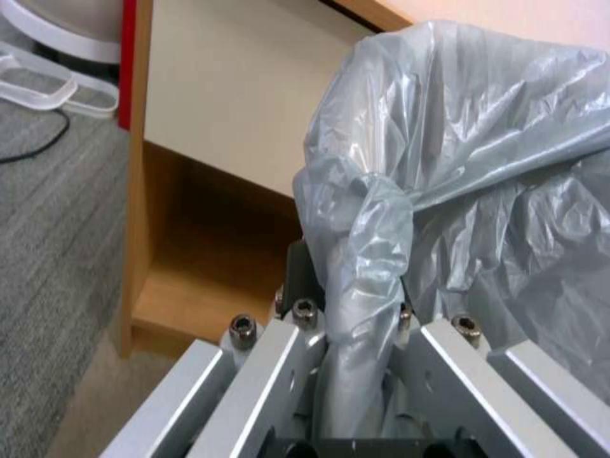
- Which is nearer to us in this shot, the spot at pixel (78,360) or the spot at pixel (174,58)?
- The spot at pixel (174,58)
- Tell me the distance from the viewpoint to the spot at pixel (95,249).
- 54.7 cm
- distance camera the spot at pixel (27,426)
- 36.2 cm
